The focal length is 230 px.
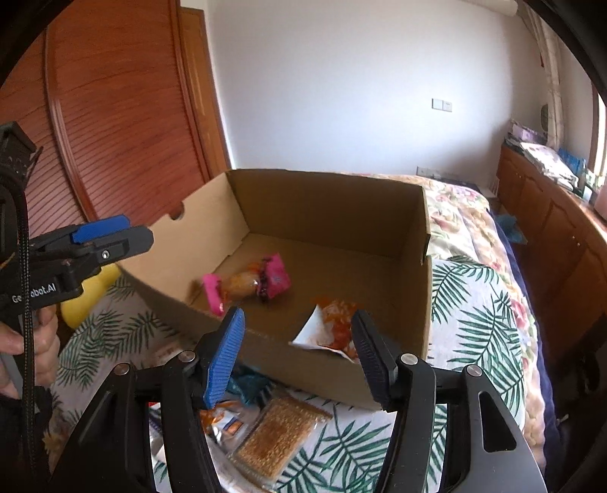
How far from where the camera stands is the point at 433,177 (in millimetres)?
1675

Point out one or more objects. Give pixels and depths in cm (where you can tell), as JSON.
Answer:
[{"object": "pink snack packet", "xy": [247, 282], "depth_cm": 29.1}, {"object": "open cardboard box", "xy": [334, 204], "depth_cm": 32.0}, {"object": "wooden wardrobe", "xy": [114, 113]}, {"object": "orange snack packet", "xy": [334, 326], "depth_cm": 24.2}]

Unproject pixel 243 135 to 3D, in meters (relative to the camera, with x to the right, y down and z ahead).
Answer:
(-0.519, -1.109, 2.007)

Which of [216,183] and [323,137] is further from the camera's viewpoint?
[323,137]

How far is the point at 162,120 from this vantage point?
2.709ft

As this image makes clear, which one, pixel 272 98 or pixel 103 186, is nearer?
pixel 103 186

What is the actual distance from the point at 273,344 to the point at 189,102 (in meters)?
1.271

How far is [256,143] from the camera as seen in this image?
2020 mm

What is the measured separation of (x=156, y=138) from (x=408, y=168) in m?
1.826

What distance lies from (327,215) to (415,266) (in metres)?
0.163

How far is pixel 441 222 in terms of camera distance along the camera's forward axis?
0.825 meters

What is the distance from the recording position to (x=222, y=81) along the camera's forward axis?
5.444 ft

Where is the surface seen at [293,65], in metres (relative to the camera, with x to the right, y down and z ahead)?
(-0.029, -1.492, 1.431)

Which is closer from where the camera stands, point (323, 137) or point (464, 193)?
point (464, 193)

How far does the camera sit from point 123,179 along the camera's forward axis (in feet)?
2.356

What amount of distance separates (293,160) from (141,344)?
6.688ft

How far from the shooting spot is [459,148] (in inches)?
56.15

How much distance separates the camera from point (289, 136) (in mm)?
1890
